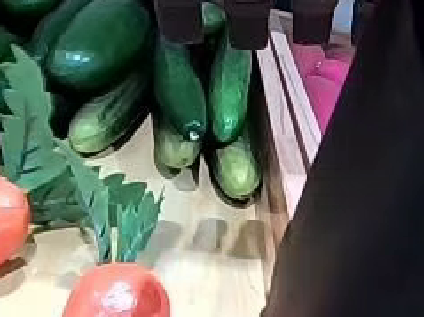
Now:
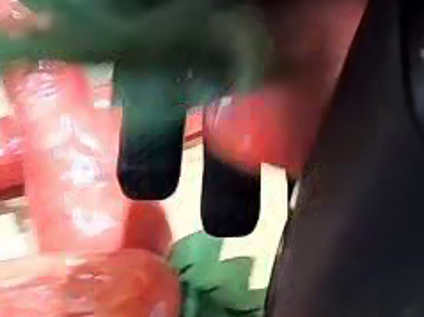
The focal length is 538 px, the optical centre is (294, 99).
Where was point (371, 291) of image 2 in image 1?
on the gripper
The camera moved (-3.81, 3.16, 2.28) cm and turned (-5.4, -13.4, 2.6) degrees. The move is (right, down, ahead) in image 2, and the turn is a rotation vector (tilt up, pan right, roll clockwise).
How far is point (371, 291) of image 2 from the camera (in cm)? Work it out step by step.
Match in image 1: it moves with the camera, so can't triangulate
Depth ≈ 6.8 cm
